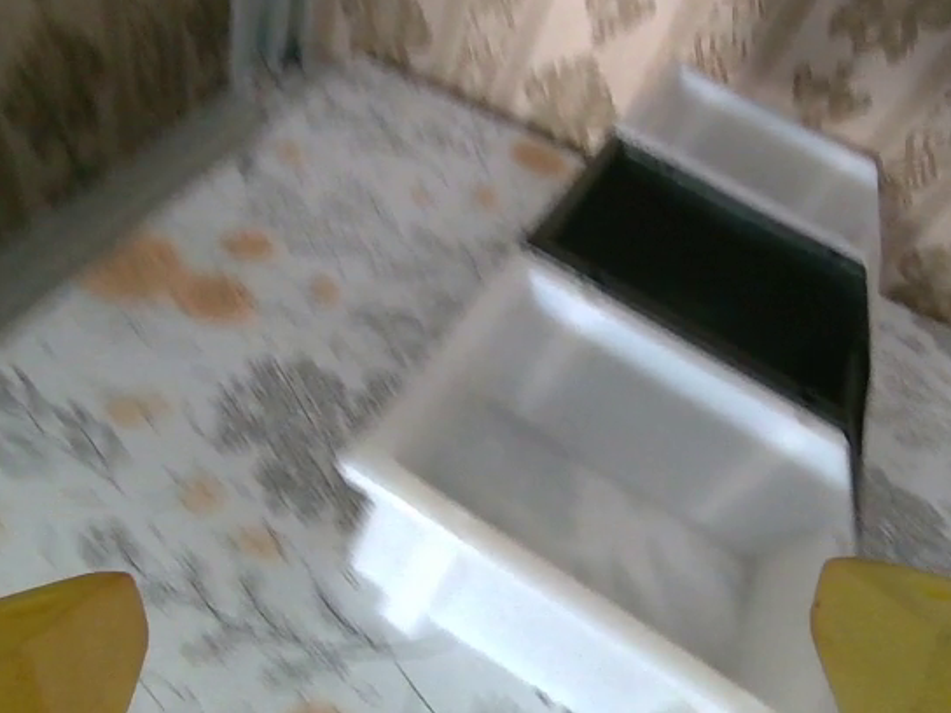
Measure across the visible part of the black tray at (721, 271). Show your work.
Real span ~ 15.2 cm
Edge pixels: (584, 171), (868, 378)
Span in pixels = sqrt((868 - 584)**2 + (378 - 171)**2) = 351 px
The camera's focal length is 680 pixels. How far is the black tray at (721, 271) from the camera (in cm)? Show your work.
Distance = focal length * real span / span in pixels = 680 * 15.2 / 351 = 29.4 cm
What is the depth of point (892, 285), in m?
0.471
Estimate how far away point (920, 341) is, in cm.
44.2
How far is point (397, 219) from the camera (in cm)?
37.8
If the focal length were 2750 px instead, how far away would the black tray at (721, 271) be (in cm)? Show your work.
Distance = focal length * real span / span in pixels = 2750 * 15.2 / 351 = 119.1 cm
